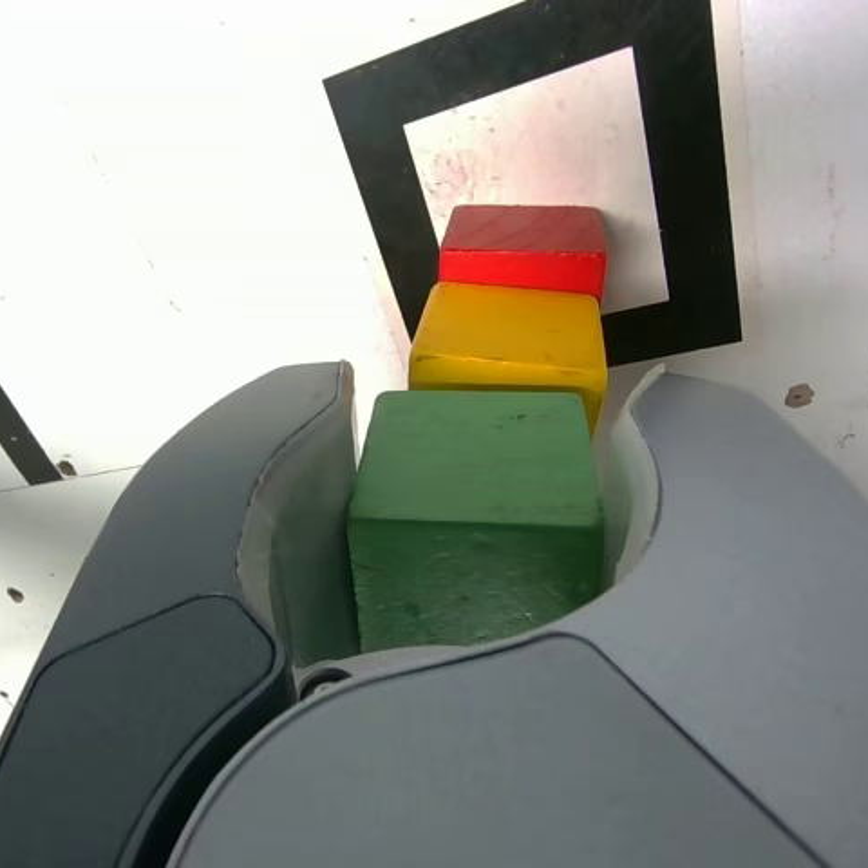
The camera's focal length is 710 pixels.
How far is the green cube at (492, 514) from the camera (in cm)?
10.6
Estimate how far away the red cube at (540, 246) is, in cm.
17.4
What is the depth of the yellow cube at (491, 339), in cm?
15.4
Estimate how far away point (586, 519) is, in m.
0.102
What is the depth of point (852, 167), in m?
0.178
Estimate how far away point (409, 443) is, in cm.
11.9
